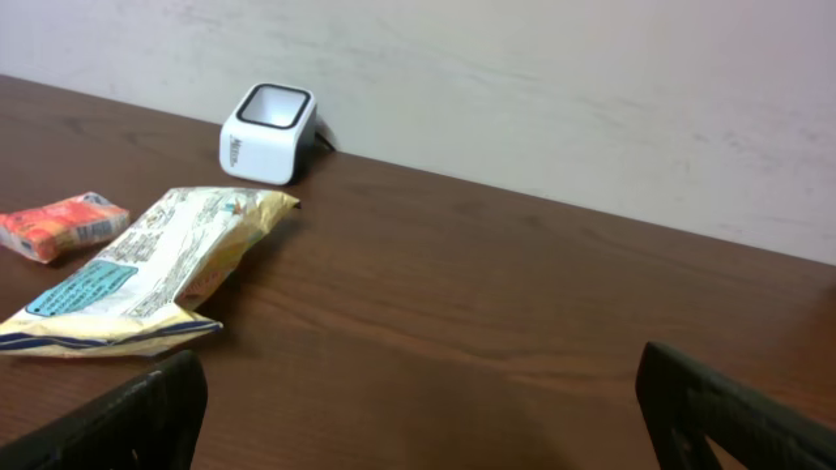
Q1. A gripper heading camera-right to come level with the white barcode scanner halts here. Which error is this, stopped short or overshot?
Options: stopped short | overshot
A1. overshot

Q2. Suppose a light puff of air blows the white barcode scanner slightly toward the camera's left. Do the white barcode scanner and the small orange packet at (x=59, y=225) end up further apart or closer together?
Options: further apart | closer together
A2. closer together

Q3. In a depth map coloured red for near and blue for far, would the small orange packet at (x=59, y=225) be bluer than the white barcode scanner?
Options: no | yes
A3. no

Q4. Should a stitched panorama frame go on the right or left edge to reveal more space on the side of the gripper opposite the small orange packet at (x=59, y=225)?
Options: left | right
A4. right

Q5. If a radar at the camera scanned the scene, which of the small orange packet at (x=59, y=225) or the white barcode scanner would give the longer echo delay?
Options: the small orange packet | the white barcode scanner
A5. the white barcode scanner

